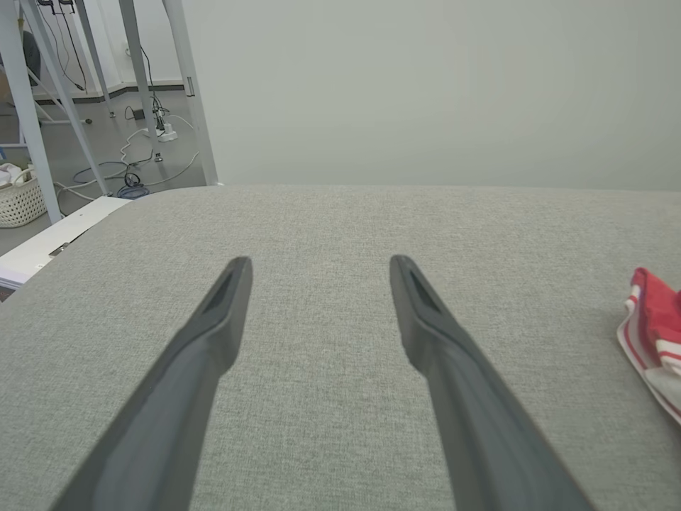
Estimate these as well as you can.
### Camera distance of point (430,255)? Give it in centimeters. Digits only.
31.3

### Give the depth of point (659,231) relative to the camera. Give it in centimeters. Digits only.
35.0

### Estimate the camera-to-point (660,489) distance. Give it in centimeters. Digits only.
17.5

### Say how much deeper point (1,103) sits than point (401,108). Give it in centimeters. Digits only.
117.4

